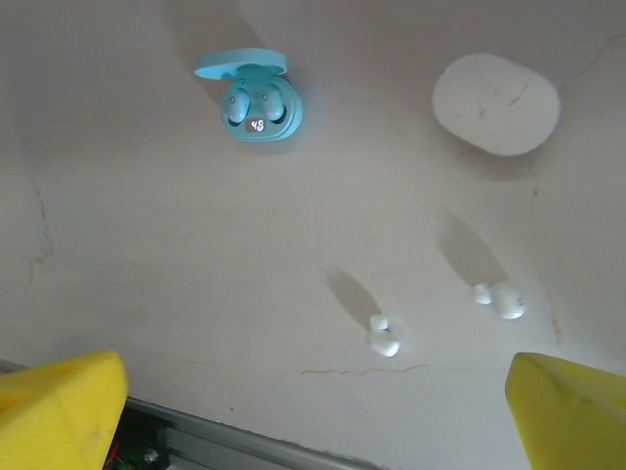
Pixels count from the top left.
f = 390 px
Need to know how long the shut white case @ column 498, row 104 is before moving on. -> Roughly 0.058 meters
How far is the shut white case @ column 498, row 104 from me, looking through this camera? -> Roughly 0.181 meters
